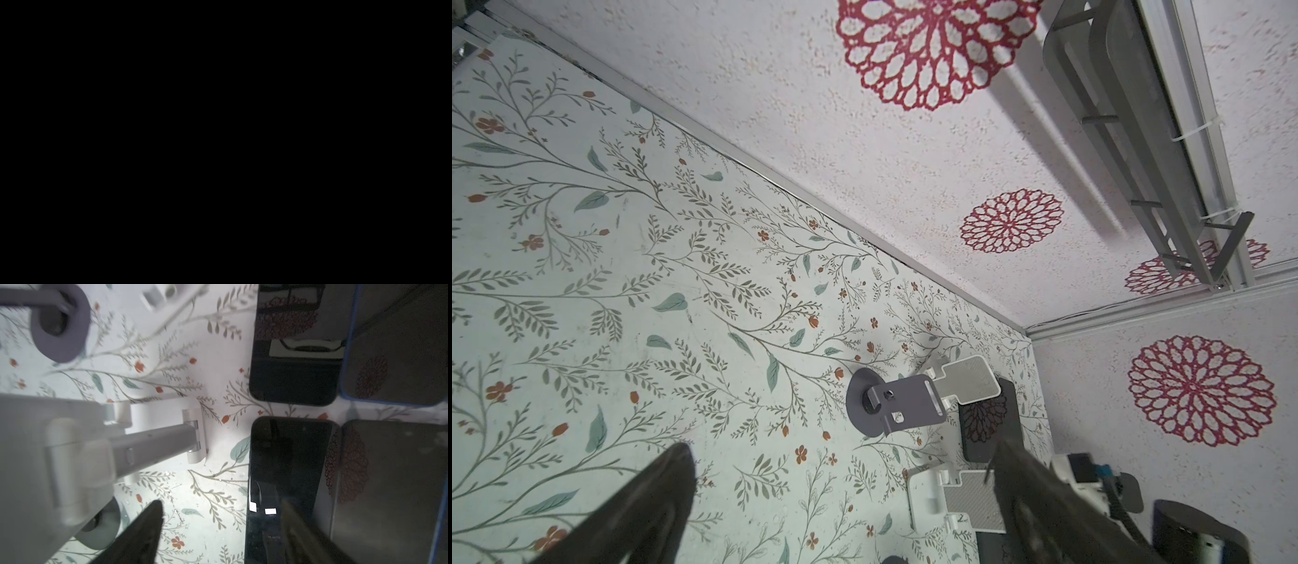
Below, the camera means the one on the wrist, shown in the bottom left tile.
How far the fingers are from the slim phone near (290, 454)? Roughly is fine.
About 8 cm.
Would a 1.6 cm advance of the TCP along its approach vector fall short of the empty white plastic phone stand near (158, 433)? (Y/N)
Y.
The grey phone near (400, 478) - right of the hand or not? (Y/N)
Y.
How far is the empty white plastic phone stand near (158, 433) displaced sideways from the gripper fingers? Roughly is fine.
Left 4 cm.
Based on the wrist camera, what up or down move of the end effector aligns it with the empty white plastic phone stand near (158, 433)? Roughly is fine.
Up 3 cm.
